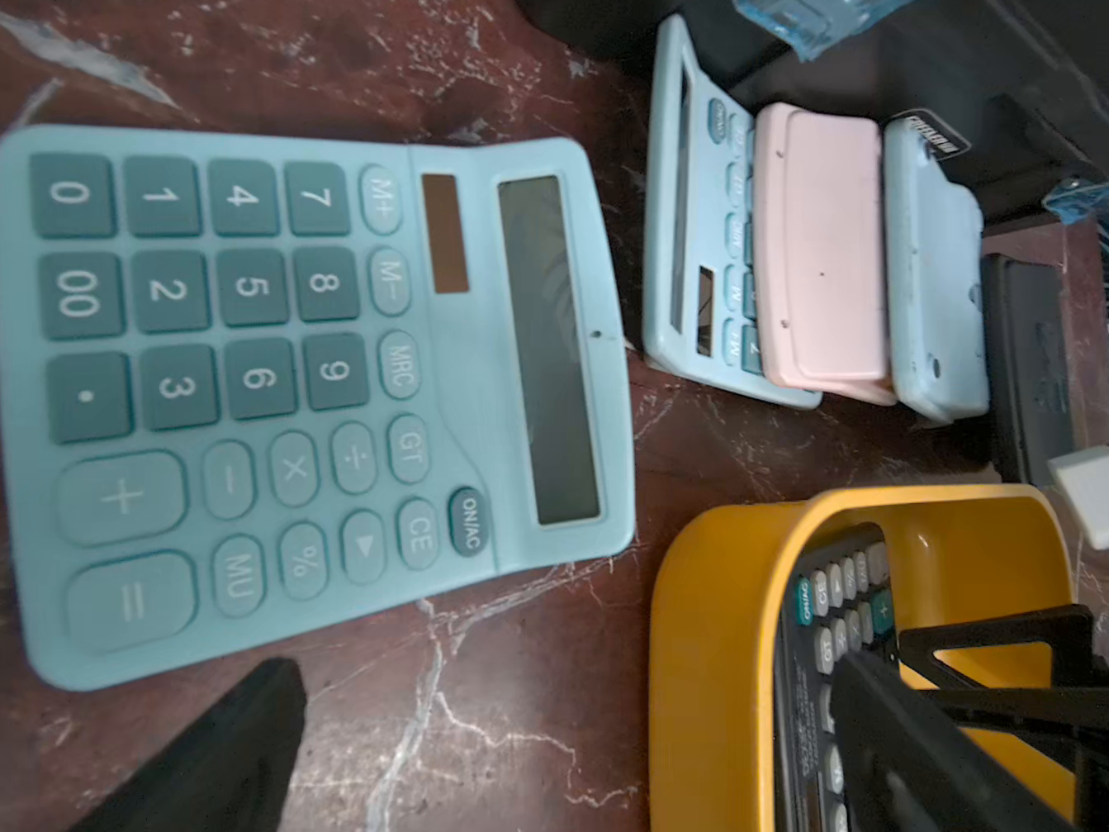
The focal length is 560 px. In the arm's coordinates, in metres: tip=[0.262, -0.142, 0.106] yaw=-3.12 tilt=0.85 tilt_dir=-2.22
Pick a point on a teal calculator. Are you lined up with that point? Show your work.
Teal calculator: at (290, 386)
Spot straight below the gripper: (421, 599)
Offset right in the picture ≈ -0.036 m
Offset up in the picture ≈ 0.053 m
Picture right, in the arm's axes = (cos(yaw), sin(yaw)) = (cos(-3.12), sin(-3.12)) = (-1.000, -0.022)
Picture up, in the arm's axes = (-sin(yaw), cos(yaw)) = (0.022, -1.000)
Move = offset right · picture right + offset up · picture up = -0.036 · (-1.000, -0.022) + 0.053 · (0.022, -1.000) = (0.037, -0.052) m
Target = tip + move = (0.262, -0.142) + (0.037, -0.052) = (0.299, -0.194) m
Distance to move = √(0.037² + (-0.052)²) = 0.064 m
Lined up (within 0.02 m)? 0.064 ≥ 0.02, so no
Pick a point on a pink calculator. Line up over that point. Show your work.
Pink calculator: at (817, 248)
Spot straight below the gripper: (421, 599)
Offset right in the picture ≈ 0.163 m
Offset up in the picture ≈ 0.119 m
Picture right, in the arm's axes = (cos(yaw), sin(yaw)) = (cos(-3.12), sin(-3.12)) = (-1.000, -0.022)
Picture up, in the arm's axes = (-sin(yaw), cos(yaw)) = (0.022, -1.000)
Move = offset right · picture right + offset up · picture up = 0.163 · (-1.000, -0.022) + 0.119 · (0.022, -1.000) = (-0.160, -0.123) m
Target = tip + move = (0.262, -0.142) + (-0.160, -0.123) = (0.102, -0.265) m
Distance to move = √((-0.160)² + (-0.123)²) = 0.202 m
Lined up before the move (within 0.02 m)? 0.202 ≥ 0.02, so no
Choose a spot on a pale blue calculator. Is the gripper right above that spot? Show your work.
Pale blue calculator: at (933, 274)
Spot straight below the gripper: (421, 599)
Offset right in the picture ≈ 0.214 m
Offset up in the picture ≈ 0.110 m
Picture right, in the arm's axes = (cos(yaw), sin(yaw)) = (cos(-3.12), sin(-3.12)) = (-1.000, -0.022)
Picture up, in the arm's axes = (-sin(yaw), cos(yaw)) = (0.022, -1.000)
Move = offset right · picture right + offset up · picture up = 0.214 · (-1.000, -0.022) + 0.110 · (0.022, -1.000) = (-0.212, -0.115) m
Target = tip + move = (0.262, -0.142) + (-0.212, -0.115) = (0.050, -0.257) m
Distance to move = √((-0.212)² + (-0.115)²) = 0.241 m
Lined up (within 0.02 m)? 0.241 ≥ 0.02, so no
